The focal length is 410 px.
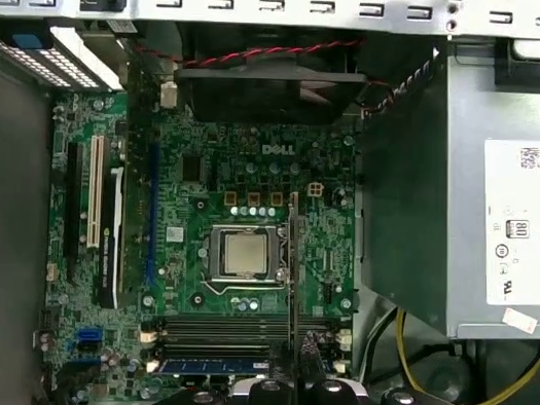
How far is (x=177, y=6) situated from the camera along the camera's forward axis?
0.17 metres

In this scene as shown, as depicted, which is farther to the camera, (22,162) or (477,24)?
(22,162)

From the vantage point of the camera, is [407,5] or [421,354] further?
[421,354]

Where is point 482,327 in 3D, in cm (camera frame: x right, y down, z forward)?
(10.0, 5.8, 19.0)

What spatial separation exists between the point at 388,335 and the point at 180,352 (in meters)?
0.17

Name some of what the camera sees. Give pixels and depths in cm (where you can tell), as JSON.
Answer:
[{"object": "ram", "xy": [292, 256]}, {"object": "CPU socket", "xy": [244, 256], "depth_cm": 32.1}]

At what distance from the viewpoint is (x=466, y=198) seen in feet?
0.63

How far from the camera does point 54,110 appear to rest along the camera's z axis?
321 millimetres

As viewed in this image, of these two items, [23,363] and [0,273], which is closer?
[0,273]

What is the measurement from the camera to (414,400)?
0.346ft

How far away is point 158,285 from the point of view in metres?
0.32

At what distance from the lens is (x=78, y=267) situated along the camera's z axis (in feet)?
1.05

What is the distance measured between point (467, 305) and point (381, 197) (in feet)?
0.38

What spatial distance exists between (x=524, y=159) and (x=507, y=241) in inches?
1.57

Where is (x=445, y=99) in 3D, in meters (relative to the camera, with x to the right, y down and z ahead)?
(0.085, -0.050, 0.196)

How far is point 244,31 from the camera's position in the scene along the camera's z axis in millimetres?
184

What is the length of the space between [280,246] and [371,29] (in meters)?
0.19

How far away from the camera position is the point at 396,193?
26.2 centimetres
